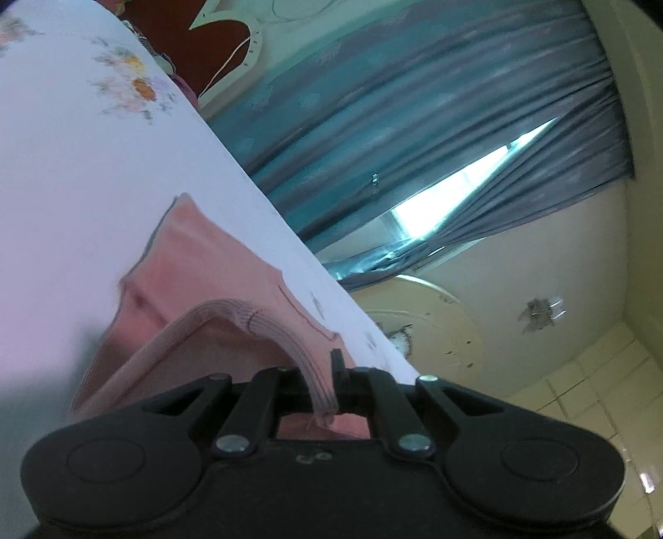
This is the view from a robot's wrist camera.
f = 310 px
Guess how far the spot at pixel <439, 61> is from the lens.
around 1.067 m
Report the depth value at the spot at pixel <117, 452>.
around 0.049 m
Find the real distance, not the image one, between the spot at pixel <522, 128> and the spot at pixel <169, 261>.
around 1.704 m
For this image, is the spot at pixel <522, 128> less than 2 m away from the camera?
yes
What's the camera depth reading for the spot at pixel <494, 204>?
around 1.459 m
